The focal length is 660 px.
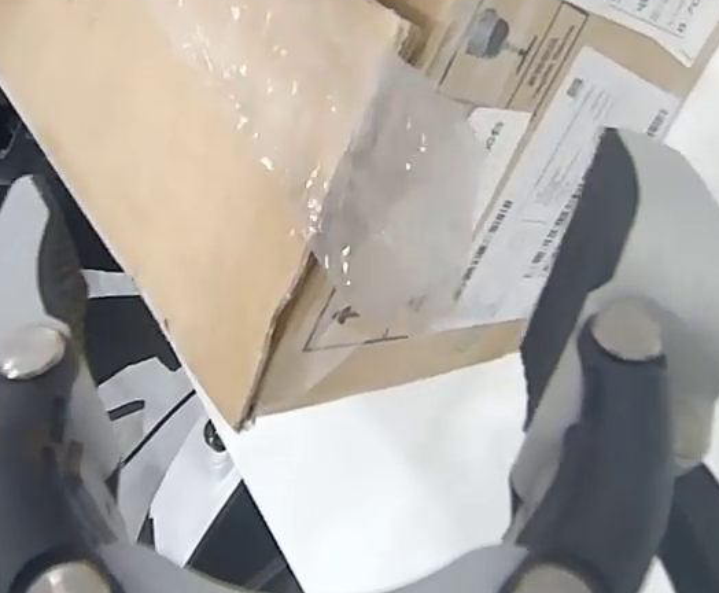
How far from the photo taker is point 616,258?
0.277 ft

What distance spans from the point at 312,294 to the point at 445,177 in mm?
44

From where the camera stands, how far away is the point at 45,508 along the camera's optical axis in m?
0.071

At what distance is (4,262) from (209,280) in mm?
95

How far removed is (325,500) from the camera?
0.402m

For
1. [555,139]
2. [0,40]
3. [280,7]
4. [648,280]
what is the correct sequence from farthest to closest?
1. [0,40]
2. [555,139]
3. [280,7]
4. [648,280]

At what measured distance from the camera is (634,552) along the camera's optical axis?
69mm

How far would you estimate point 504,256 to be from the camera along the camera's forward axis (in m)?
0.233

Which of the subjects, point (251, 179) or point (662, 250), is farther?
point (251, 179)

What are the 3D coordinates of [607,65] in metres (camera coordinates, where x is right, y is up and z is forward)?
(0.077, 0.068, 0.197)

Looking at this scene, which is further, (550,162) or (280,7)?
(550,162)

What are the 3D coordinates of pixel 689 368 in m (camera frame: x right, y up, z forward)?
(0.038, -0.009, 0.081)

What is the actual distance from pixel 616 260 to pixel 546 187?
145 millimetres

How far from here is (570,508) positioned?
0.071 meters

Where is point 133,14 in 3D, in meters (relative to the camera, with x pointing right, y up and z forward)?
(-0.080, 0.093, 0.214)

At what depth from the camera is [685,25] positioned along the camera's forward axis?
212 mm

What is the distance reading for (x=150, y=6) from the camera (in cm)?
20.8

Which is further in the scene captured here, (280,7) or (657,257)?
(280,7)

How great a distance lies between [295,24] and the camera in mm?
158

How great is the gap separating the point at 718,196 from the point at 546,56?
115mm

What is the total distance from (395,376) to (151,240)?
9.4 cm

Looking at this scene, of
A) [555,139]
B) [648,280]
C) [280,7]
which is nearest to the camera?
[648,280]

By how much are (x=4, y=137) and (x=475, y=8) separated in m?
1.545
